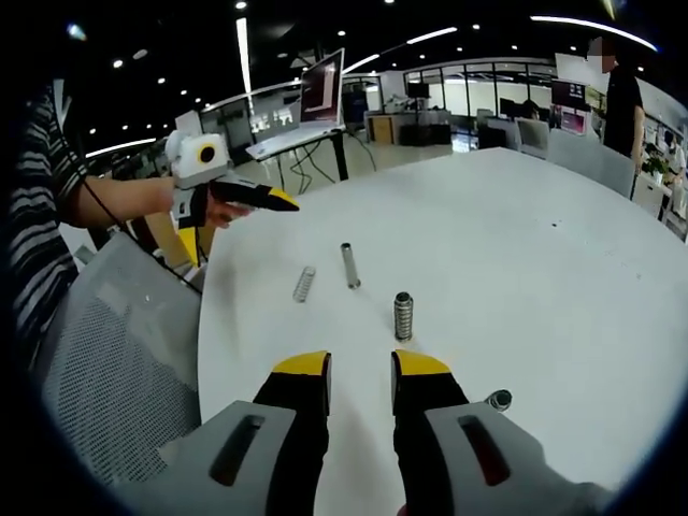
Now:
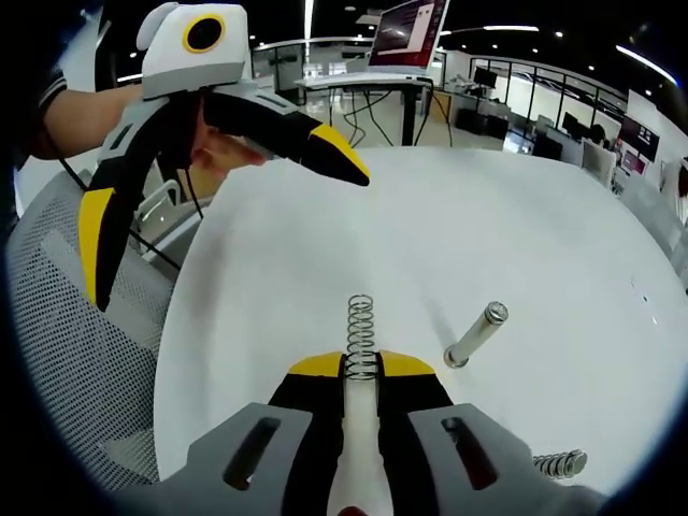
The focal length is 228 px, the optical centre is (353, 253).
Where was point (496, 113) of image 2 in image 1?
[437, 120]
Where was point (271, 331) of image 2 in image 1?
[261, 298]
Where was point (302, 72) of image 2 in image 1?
[250, 125]
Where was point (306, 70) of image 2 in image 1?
[253, 123]
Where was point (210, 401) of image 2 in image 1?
[233, 337]
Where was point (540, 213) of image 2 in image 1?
[433, 200]
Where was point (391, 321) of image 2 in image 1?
[318, 279]
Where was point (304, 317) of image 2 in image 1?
[277, 288]
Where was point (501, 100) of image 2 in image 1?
[440, 106]
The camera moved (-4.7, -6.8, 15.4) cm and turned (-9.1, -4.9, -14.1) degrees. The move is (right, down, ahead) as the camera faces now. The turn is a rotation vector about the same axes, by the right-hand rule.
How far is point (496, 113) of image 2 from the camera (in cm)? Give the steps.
Same point in image 1: (437, 120)
Lens distortion: too large to triangulate
Depth: about 342.8 cm
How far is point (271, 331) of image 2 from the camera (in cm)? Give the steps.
Same point in image 1: (261, 298)
Lens distortion: too large to triangulate
Depth: about 14.3 cm
